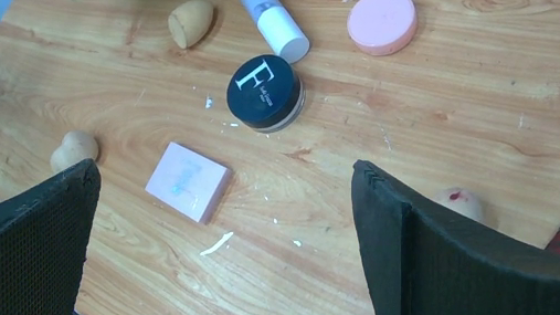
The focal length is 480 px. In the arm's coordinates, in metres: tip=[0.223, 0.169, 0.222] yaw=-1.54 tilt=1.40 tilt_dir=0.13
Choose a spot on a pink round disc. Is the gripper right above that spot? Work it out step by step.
Pink round disc: pixel (381, 21)
Where the gripper would land: (389, 277)
Gap right in the picture ≈ 0.026 m
Gap up in the picture ≈ 0.191 m
Picture right, in the arm's axes = (cos(yaw), sin(yaw)) = (cos(-1.54), sin(-1.54)) = (0.031, -1.000)
Picture up, in the arm's axes = (-sin(yaw), cos(yaw)) = (1.000, 0.031)
Move = gap right × picture right + gap up × picture up = 0.026 × (0.031, -1.000) + 0.191 × (1.000, 0.031) = (0.192, -0.020) m
Goal = tip + move = (0.223, 0.169) + (0.192, -0.020) = (0.415, 0.149) m
Length of the move = √(0.192² + (-0.020)²) = 0.193 m
Lined up (within 0.02 m)? 0.193 ≥ 0.02, so no
